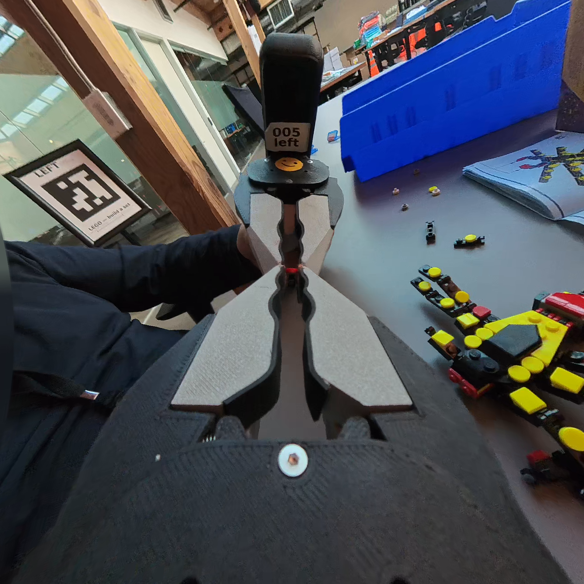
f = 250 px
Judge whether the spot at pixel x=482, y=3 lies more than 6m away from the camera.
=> Nope.
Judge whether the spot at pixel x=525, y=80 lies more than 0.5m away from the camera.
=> Nope.
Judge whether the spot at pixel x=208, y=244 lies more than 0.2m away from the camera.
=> Yep.
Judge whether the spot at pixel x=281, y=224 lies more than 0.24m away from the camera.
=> Nope.
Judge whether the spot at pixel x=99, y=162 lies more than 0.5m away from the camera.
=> Yep.
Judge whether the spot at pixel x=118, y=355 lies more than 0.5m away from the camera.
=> Nope.
